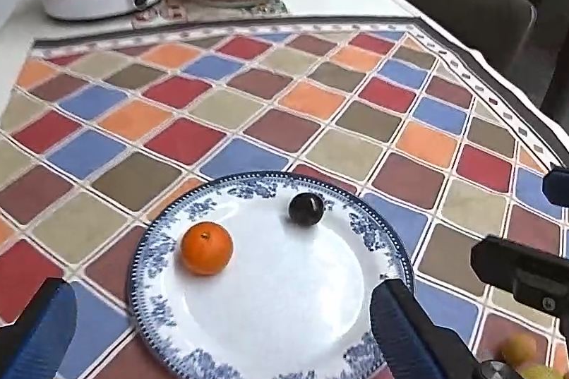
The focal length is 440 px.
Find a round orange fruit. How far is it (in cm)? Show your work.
Location: (206, 244)
Opposite edges: (206, 221), (206, 275)
Size in the image = 275 − 221 = 54 px
Physical size ≈ 4.1 cm
Depth = focal length × physical size ÷ size in the image = 440 × 4.1 ÷ 54 = 33.4 cm
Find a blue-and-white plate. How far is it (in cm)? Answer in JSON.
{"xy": [272, 330], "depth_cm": 29.6}
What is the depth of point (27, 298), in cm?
31.5
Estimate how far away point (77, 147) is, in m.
0.46
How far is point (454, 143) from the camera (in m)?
0.47
